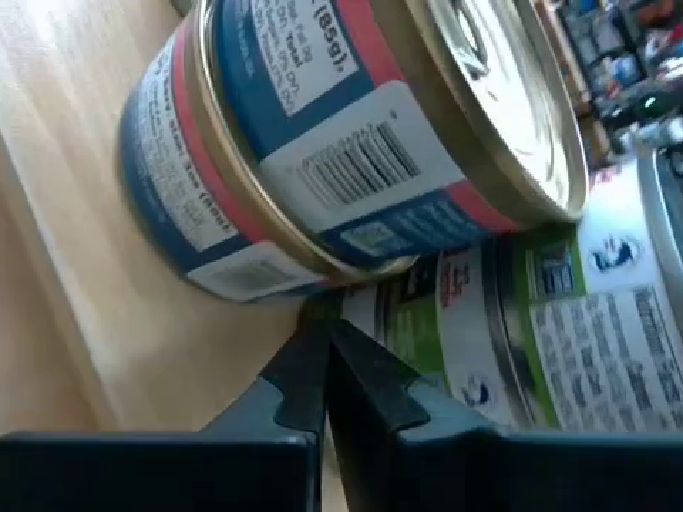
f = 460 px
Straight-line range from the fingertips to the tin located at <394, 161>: 4.4 centimeters.
